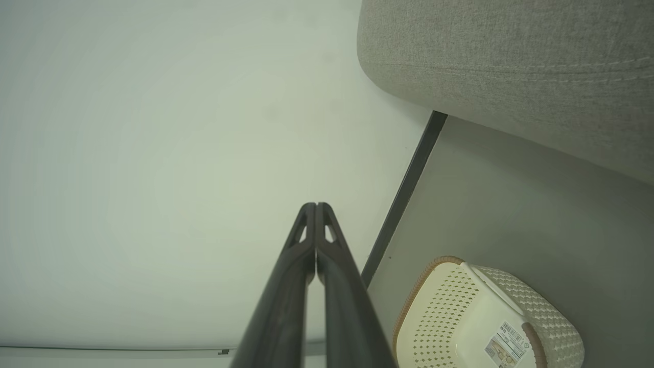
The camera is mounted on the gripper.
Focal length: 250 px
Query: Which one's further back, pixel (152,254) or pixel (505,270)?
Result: pixel (152,254)
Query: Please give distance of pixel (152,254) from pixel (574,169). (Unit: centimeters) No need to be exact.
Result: 96 centimeters
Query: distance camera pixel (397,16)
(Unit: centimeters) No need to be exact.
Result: 29 centimeters
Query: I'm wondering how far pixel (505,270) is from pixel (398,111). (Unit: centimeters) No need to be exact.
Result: 43 centimeters
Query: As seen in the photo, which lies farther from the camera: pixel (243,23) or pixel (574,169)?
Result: pixel (243,23)
